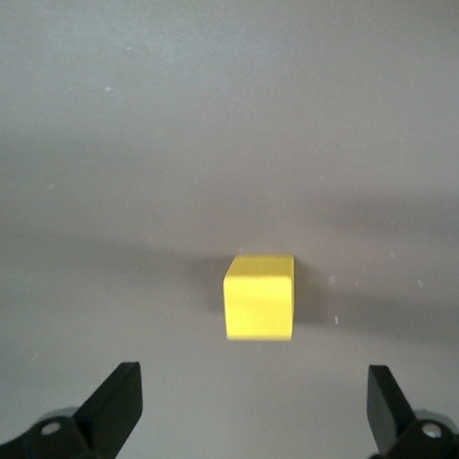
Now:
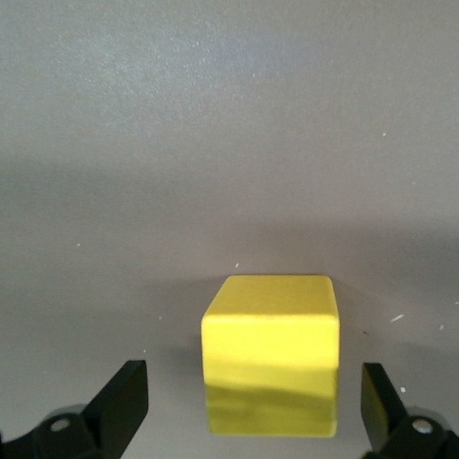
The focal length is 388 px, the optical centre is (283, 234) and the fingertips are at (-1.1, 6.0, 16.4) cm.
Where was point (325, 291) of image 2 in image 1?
[289, 263]
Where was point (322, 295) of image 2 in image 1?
[287, 265]
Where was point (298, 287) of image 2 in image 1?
[275, 261]
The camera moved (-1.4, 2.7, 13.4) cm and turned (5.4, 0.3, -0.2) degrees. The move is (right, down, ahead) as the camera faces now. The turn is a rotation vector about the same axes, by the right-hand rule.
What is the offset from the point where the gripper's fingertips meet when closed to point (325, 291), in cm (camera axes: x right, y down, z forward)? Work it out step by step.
In image 1: (289, 263)
Lens distortion: small
With the camera's turn undone = (289, 263) rotated by (-5.4, -0.3, 0.2) degrees = (287, 300)
Shift in x = 287 - 325 = -38 px
Pixels from centre = 287 - 283 = 4 px
Depth = (focal length * move right - pixels from centre * move ahead) / shift = (388 * (-1.4) - 4 * 13.4) / (-38) = (-543.2 - 53.6) / (-38) = -596.8 / (-38) = 15.7 cm
Right of the camera = (x - centre x) * depth / focal length = (325 - 283) * 15.7 / 388 = 1.7 cm
Down from the camera = (y - centre y) * depth / focal length = (291 - 234) * 15.7 / 388 = 2.3 cm
Offset = (right, down, depth) - fingertips = (1.7, 2.3, 15.7) - (-1.1, 6.0, 16.4) = (2.8, -3.7, -0.7) cm
Between the fingers? no
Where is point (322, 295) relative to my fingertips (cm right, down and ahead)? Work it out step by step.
In image 1: (287, 265)
Lens distortion: small
With the camera's turn undone = (287, 265) rotated by (-5.4, -0.3, 0.2) degrees = (285, 302)
Shift in x = 285 - 322 = -37 px
Pixels from centre = 285 - 283 = 2 px
Depth = (focal length * move right - pixels from centre * move ahead) / shift = (388 * (-1.4) - 2 * 13.4) / (-37) = (-543.2 - 26.8) / (-37) = -570 / (-37) = 15.4 cm
Right of the camera = (x - centre x) * depth / focal length = (322 - 283) * 15.4 / 388 = 1.5 cm
Down from the camera = (y - centre y) * depth / focal length = (295 - 234) * 15.4 / 388 = 2.4 cm
Offset = (right, down, depth) - fingertips = (1.5, 2.4, 15.4) - (-1.1, 6.0, 16.4) = (2.6, -3.6, -1.0) cm
Between the fingers? no
